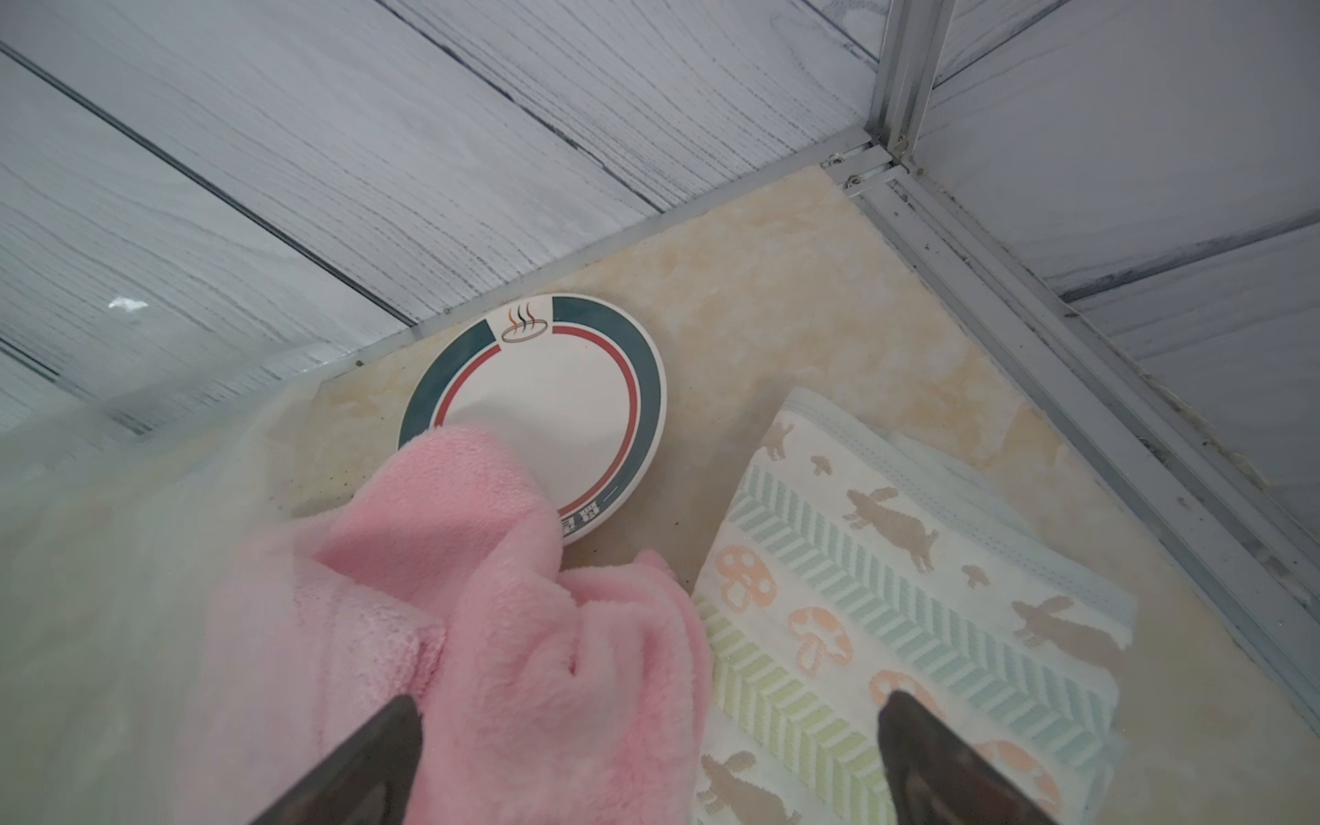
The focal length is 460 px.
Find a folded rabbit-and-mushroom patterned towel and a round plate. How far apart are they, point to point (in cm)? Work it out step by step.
Folded rabbit-and-mushroom patterned towel: at (929, 607), depth ≈ 19.6 cm
Round plate: at (557, 400), depth ≈ 29.6 cm
Difference across the image ≈ 19.8 cm
Depth difference = 29.6 - 19.6 = 10.0 cm
Straight-line distance = √(difference across the image² + depth difference²) = √(19.8² + 10.0²) = 22.2 cm
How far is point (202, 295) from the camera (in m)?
0.322
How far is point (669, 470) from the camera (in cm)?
27.1
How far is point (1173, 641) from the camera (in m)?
0.197
